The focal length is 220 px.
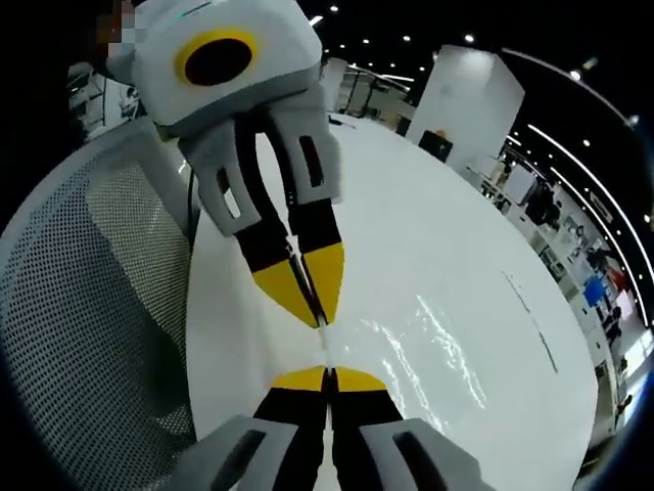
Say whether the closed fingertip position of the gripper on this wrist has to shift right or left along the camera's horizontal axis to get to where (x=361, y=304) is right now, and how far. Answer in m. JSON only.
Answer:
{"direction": "right", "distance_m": 0.025}

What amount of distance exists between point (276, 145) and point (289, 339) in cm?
14.9

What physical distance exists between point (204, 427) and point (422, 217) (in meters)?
0.482

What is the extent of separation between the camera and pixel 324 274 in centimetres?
12.0

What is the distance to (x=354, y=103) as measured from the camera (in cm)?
447.3

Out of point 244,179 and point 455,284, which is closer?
point 244,179

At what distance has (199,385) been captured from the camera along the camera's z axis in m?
0.125

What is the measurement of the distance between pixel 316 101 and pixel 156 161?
0.737 ft

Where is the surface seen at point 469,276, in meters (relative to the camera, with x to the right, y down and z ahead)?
(0.253, 0.028, 0.324)

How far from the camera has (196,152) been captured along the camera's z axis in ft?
0.287

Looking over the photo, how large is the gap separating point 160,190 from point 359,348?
27.9 centimetres

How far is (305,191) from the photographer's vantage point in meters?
0.105

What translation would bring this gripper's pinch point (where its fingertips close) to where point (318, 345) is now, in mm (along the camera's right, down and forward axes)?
(-19, 19, 53)

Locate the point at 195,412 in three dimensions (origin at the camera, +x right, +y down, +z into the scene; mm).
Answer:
(-97, 112, 108)

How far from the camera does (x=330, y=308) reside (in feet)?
0.414

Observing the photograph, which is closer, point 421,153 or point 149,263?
point 149,263

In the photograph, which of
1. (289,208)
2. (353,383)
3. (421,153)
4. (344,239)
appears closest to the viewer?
(353,383)

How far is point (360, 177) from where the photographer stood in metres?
0.469

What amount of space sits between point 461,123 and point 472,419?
284.9 centimetres

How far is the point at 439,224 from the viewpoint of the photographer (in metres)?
0.427

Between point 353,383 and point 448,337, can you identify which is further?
point 448,337

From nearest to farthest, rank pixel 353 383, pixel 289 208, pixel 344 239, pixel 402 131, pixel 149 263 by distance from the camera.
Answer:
pixel 353 383 → pixel 289 208 → pixel 149 263 → pixel 344 239 → pixel 402 131

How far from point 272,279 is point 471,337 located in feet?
0.872

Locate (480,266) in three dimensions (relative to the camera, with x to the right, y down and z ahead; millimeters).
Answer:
(317, 12, 365)

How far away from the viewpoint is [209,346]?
15.0cm

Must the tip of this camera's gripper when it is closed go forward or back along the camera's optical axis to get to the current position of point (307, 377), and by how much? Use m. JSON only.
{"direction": "back", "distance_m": 0.038}

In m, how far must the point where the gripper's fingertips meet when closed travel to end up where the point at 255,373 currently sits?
0.077
